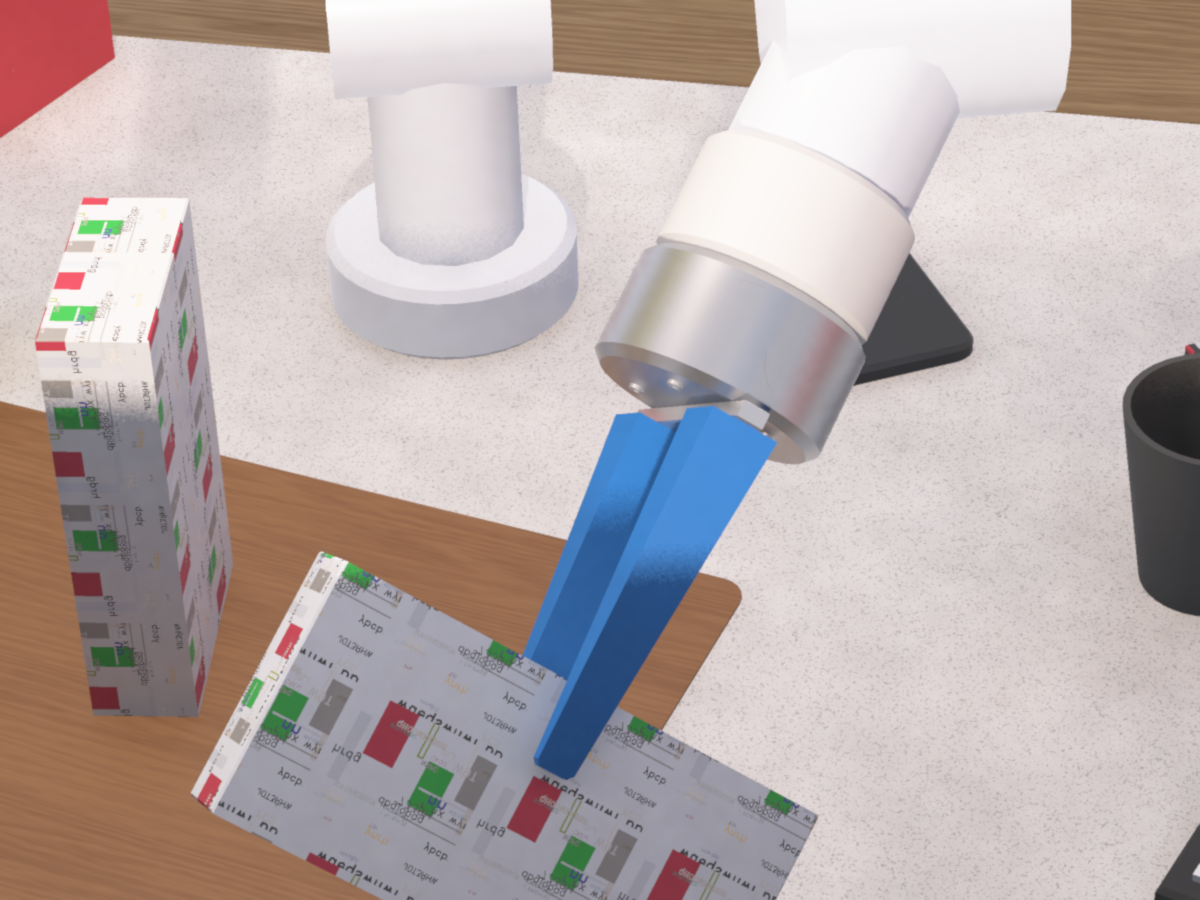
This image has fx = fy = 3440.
Q1. Is the distance from the camera to the spot at pixel x=341, y=1 greater than the distance to the box seen at x=451, y=777? Write 1 for yes and 0 for no.
A1. 1

Q2. How much distance separates the camera from the spot at pixel x=346, y=888? Answer in centimetres. Number only.
A2. 120

Q3. Can you tell how much farther the camera is from the spot at pixel x=618, y=162 than from the spot at pixel x=1042, y=824? Answer in centimetres. Number only.
A3. 36

